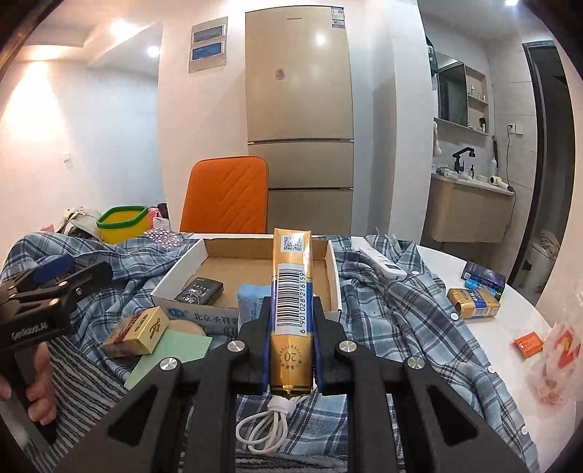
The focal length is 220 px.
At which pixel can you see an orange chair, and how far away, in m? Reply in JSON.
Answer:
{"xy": [226, 197], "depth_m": 0.705}

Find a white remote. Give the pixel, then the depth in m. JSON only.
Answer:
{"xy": [383, 264], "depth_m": 0.326}

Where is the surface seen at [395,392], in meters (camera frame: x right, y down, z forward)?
(0.037, 0.052, 0.060)

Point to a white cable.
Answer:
(262, 426)

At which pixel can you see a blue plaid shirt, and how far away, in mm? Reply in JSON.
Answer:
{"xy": [401, 309], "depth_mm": 258}

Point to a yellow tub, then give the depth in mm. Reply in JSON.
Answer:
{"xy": [122, 224], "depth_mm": 397}

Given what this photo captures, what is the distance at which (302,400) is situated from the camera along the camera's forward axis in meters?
0.17

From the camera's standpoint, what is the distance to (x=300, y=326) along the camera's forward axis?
0.09 metres

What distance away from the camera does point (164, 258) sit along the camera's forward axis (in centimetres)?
40.4

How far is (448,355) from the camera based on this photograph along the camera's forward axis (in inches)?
6.89

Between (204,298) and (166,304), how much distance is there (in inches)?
2.08

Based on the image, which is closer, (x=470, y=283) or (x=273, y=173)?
(x=470, y=283)

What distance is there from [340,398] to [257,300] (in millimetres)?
125

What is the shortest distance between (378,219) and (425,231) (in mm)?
343

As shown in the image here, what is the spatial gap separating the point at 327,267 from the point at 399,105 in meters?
1.08

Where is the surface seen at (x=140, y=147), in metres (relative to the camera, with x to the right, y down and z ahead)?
(-2.207, -1.423, 2.482)

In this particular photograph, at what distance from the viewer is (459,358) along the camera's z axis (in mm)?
167

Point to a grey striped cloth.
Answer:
(80, 378)

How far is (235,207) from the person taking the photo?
0.70 m

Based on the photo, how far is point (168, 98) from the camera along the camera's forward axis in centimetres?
131.8

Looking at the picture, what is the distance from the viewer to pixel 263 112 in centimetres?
93.9

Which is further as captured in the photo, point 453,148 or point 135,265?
point 453,148

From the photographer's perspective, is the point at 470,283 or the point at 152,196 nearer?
the point at 470,283
